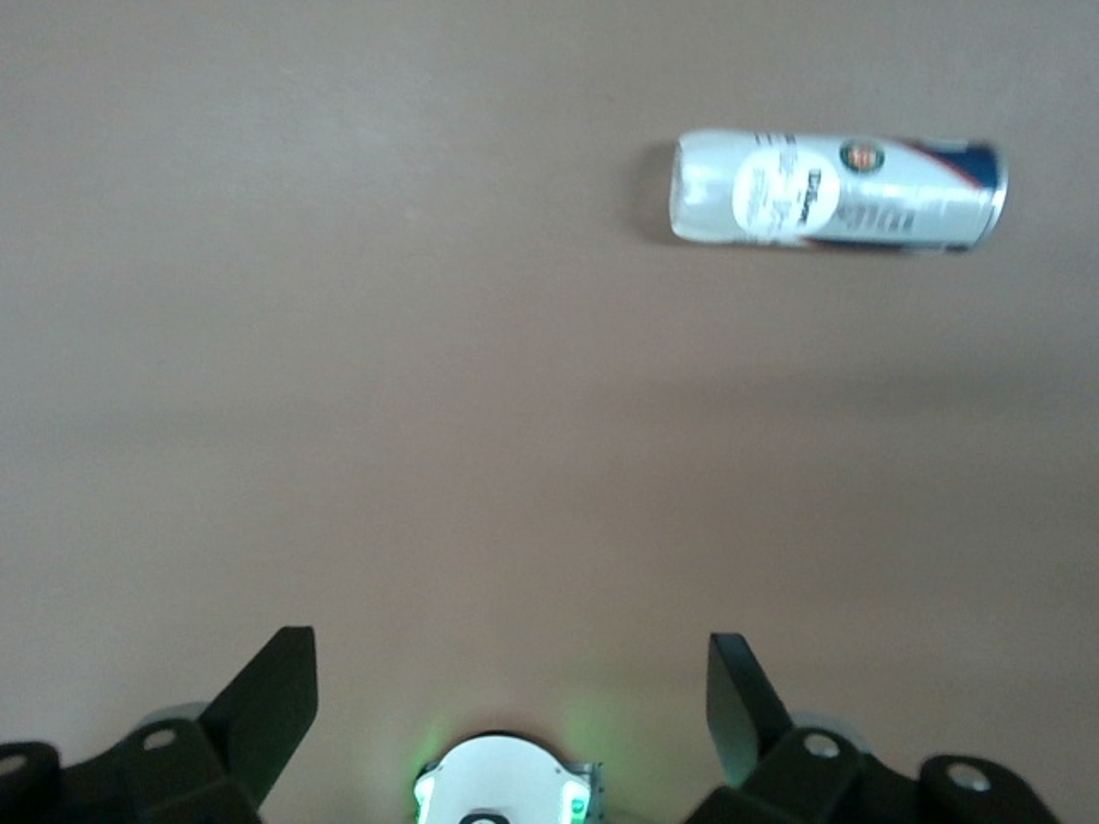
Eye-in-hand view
(1) What distance is the can from the camera at?
Solution: About 44.0 cm
(2) I'm about to grab the can. How wide is it?
Solution: About 7.2 cm
(3) How long is it, the can?
Solution: About 21.9 cm
